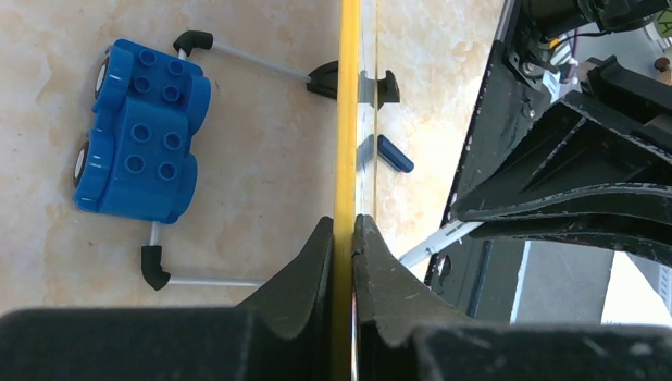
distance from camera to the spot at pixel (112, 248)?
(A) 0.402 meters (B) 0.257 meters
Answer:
(B) 0.257 meters
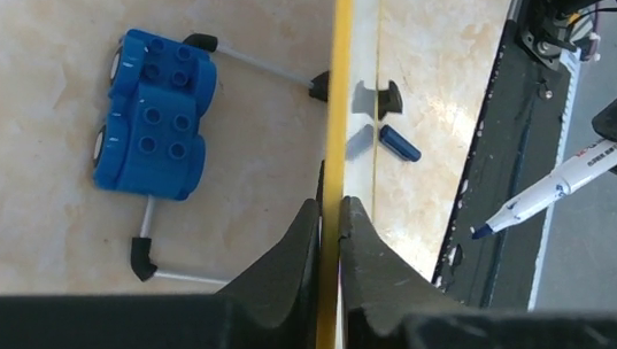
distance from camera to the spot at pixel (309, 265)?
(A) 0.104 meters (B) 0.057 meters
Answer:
(A) 0.104 meters
